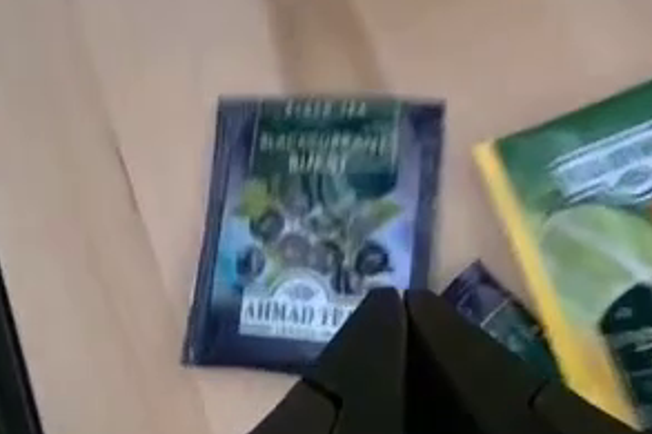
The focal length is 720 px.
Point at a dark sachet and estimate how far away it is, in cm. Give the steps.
Position in the image: (321, 205)
Edge pixels: (209, 223), (430, 244)
Apparent size = √((430 - 209)² + (244 - 223)²) = 222 px
Actual size ≈ 6.2 cm
Depth = focal length · actual size / apparent size = 720 · 6.2 / 222 = 20.1 cm
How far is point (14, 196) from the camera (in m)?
0.22
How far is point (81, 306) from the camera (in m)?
0.21
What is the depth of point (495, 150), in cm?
18.2
